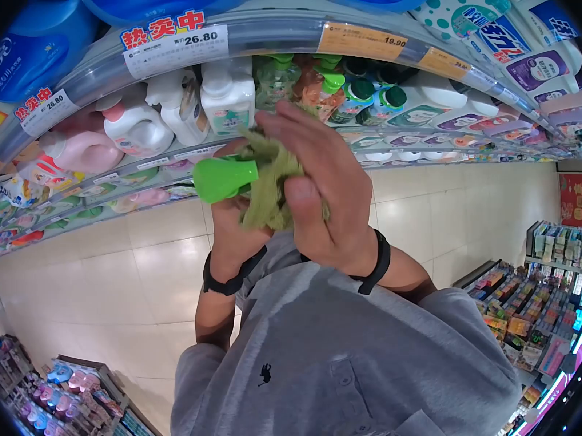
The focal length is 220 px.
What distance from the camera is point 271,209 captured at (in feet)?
0.465

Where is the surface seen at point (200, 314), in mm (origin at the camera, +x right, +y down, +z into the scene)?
(-146, 154, 314)

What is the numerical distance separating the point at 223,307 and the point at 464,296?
36.9 centimetres

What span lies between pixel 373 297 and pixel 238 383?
0.212m

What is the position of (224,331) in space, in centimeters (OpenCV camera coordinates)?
(-11.1, 18.9, 32.8)

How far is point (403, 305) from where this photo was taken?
253 millimetres

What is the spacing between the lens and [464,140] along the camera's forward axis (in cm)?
95.4

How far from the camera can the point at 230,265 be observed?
0.814ft

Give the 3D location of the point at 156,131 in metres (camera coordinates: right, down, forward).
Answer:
(-0.279, -0.180, 0.378)

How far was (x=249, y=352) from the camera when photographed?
23.7 centimetres

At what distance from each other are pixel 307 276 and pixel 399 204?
1.602 m

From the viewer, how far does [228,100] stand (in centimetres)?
31.5

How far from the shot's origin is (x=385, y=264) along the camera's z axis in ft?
0.772

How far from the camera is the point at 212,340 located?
32.3 cm

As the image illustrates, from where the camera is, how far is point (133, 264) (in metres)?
1.321

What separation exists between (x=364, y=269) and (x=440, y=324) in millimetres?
136
